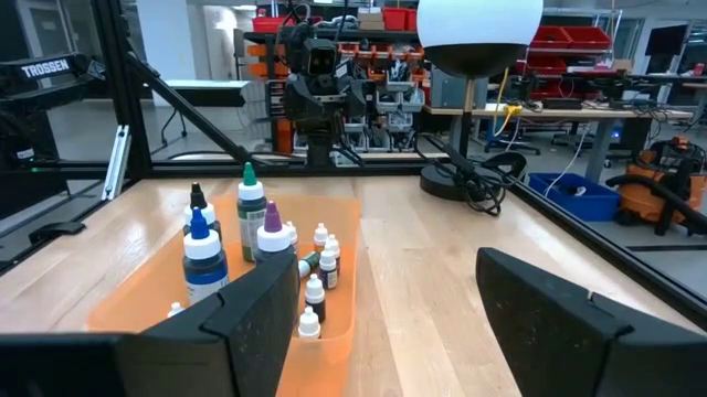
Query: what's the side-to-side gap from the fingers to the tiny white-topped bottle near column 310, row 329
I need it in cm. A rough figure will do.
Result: Approximately 5 centimetres to the left.
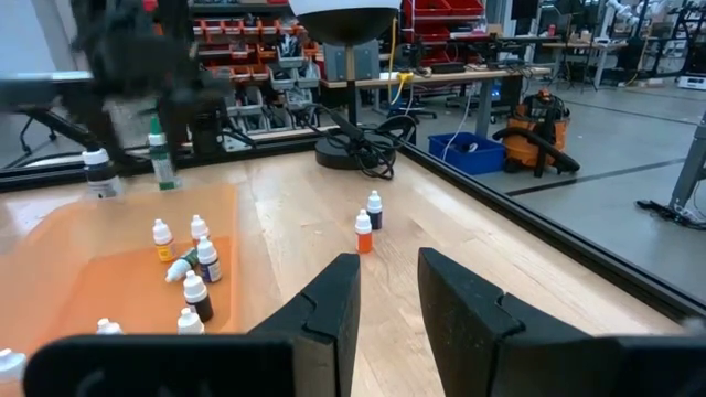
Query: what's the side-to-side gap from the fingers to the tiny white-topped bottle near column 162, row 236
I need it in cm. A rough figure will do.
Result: Approximately 22 centimetres to the left.
